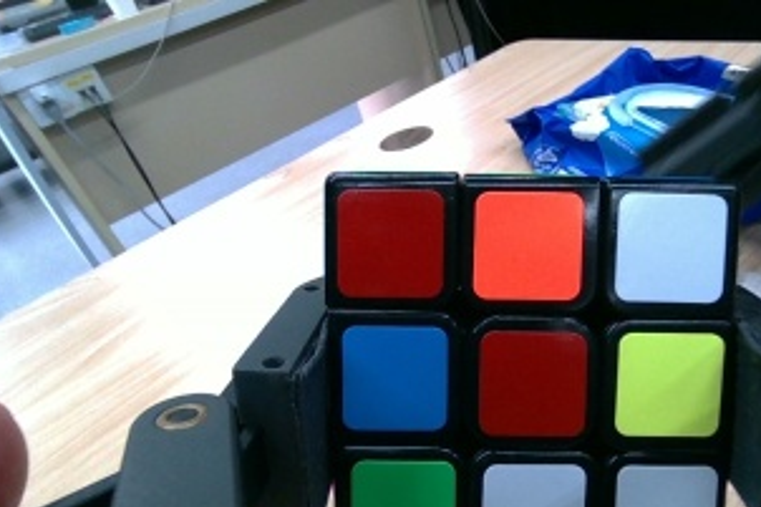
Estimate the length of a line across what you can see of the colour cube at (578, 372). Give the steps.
True size ≈ 6.0 cm
Edge pixels: (328, 372), (734, 372)
Apparent size = 734 − 328 = 406 px
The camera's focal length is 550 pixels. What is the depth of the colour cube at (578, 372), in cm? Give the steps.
Distance = focal length × true size ÷ apparent size = 550 × 6.0 ÷ 406 = 8.1 cm
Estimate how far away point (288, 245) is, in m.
0.375
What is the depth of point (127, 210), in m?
1.419
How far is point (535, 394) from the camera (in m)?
0.081
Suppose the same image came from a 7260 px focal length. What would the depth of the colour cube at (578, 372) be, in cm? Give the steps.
Distance = focal length × true size ÷ apparent size = 7260 × 6.0 ÷ 406 = 107.3 cm
